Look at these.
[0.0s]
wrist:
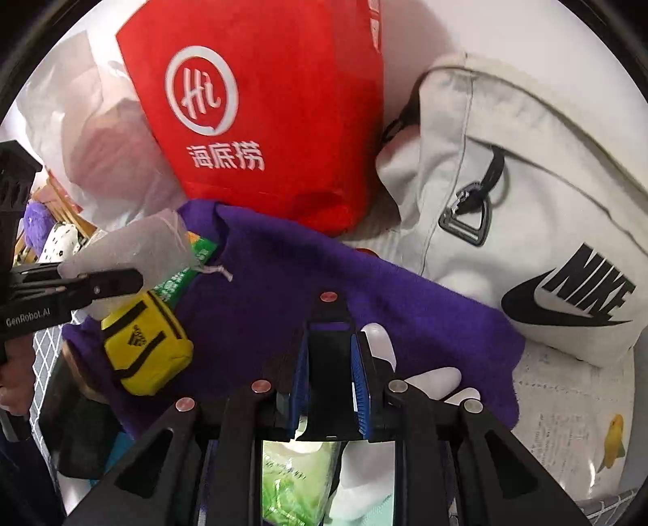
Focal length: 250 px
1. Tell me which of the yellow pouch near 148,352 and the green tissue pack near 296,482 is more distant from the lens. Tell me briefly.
The yellow pouch is the more distant one.
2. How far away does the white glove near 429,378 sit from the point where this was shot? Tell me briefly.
About 5.2 inches from the camera.
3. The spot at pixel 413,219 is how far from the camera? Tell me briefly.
Looks like 7.3 inches.
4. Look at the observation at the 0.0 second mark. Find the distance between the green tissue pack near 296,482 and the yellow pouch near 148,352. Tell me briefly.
~5.7 inches
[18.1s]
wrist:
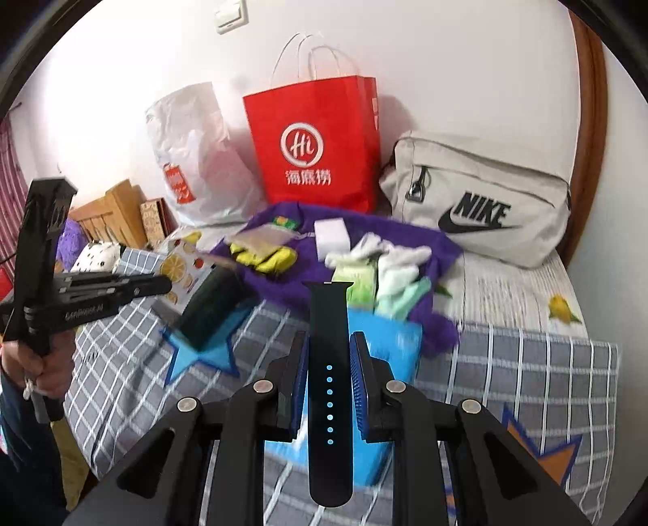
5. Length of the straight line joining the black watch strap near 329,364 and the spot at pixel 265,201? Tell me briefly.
About 19.9 inches apart.
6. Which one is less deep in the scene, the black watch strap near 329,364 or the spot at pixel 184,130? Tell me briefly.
The black watch strap near 329,364 is closer to the camera.
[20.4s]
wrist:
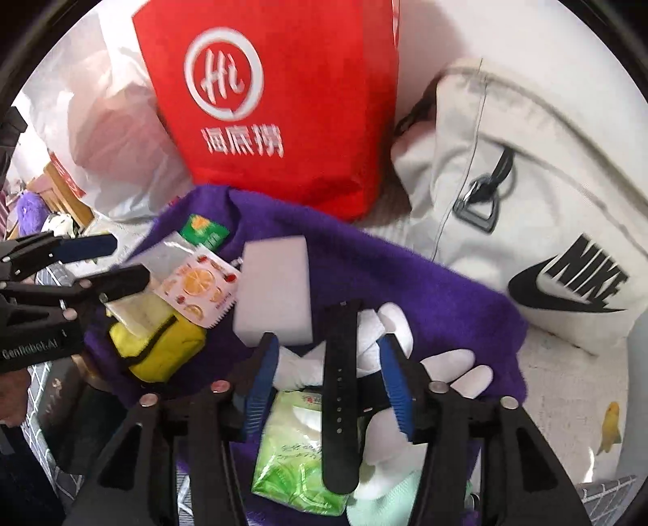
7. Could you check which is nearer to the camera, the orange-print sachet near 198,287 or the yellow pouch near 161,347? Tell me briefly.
The yellow pouch, it seems.
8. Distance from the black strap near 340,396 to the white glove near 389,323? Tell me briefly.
2.6 inches
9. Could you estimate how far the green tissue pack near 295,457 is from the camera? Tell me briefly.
Estimated at 4.5 inches.
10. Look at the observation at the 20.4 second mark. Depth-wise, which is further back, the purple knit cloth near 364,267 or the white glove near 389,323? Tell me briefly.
The purple knit cloth is deeper.
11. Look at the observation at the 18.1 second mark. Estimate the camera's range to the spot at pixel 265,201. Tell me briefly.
21.5 inches, roughly.
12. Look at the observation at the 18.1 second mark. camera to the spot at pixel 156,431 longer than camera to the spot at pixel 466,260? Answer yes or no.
No.
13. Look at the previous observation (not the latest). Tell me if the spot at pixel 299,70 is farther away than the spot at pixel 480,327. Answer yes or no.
Yes.
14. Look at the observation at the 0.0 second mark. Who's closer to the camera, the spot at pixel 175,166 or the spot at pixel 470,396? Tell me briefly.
The spot at pixel 470,396 is in front.
